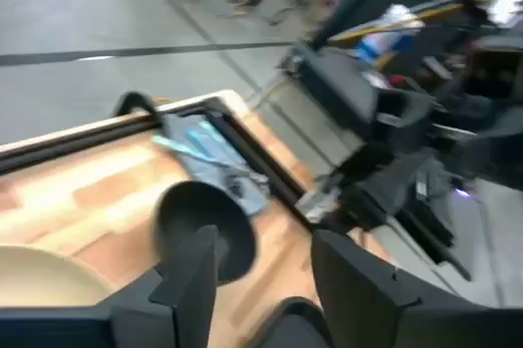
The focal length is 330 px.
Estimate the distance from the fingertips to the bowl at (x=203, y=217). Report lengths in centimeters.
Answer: 39.9 cm.
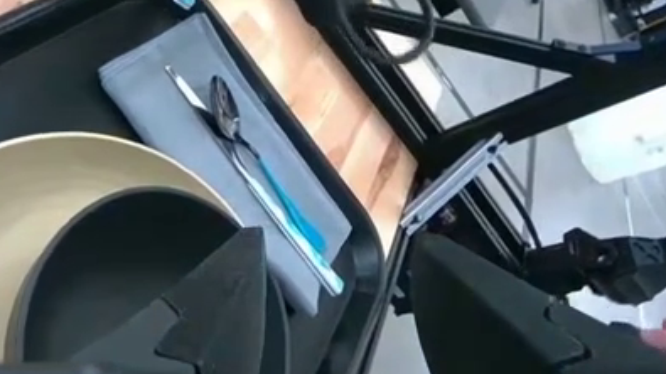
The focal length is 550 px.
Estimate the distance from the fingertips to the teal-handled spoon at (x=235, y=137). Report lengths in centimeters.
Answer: 34.9 cm.
